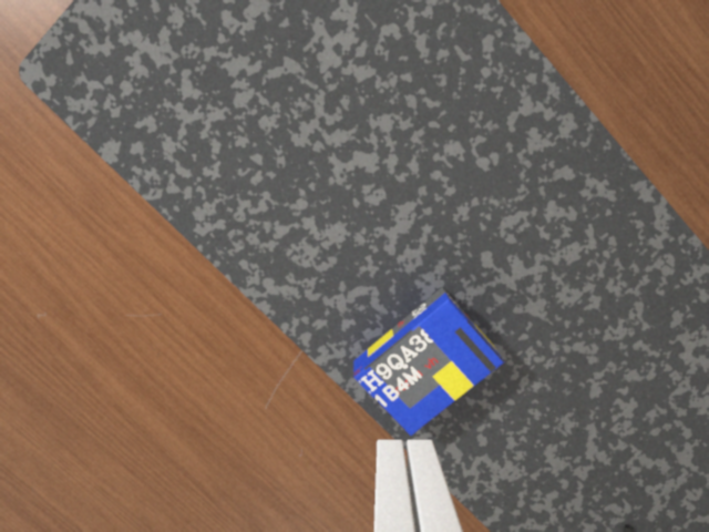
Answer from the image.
- the surface at <68, 273> → the box at <427, 362> length (m): 0.210
- the box at <427, 362> camera distance (m): 0.300
- measured depth of the surface at <68, 273> (m): 0.320
- the surface at <622, 236> distance from lens (m): 0.310
- real distance the surface at <61, 255> to the surface at <242, 130> (m): 0.127
